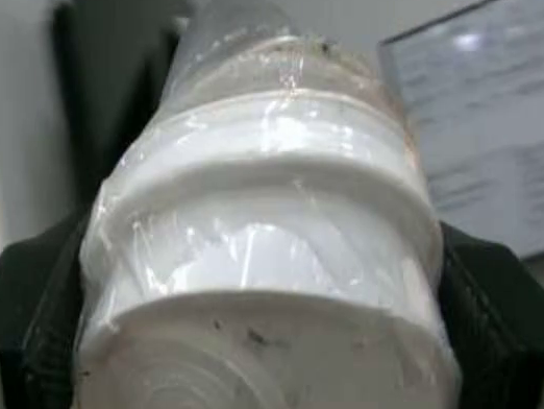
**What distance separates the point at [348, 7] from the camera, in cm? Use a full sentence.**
The distance between the lens and the point at [348, 7] is 262.3cm.

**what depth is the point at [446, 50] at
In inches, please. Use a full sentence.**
The point at [446, 50] lies at roughly 96.5in from the camera.

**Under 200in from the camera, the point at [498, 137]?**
yes

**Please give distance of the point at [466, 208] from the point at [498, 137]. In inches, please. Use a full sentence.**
The distance separating the point at [466, 208] and the point at [498, 137] is roughly 10.7in.

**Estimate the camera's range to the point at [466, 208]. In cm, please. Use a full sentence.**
The point at [466, 208] lies at roughly 244.6cm from the camera.

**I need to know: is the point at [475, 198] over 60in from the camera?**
yes

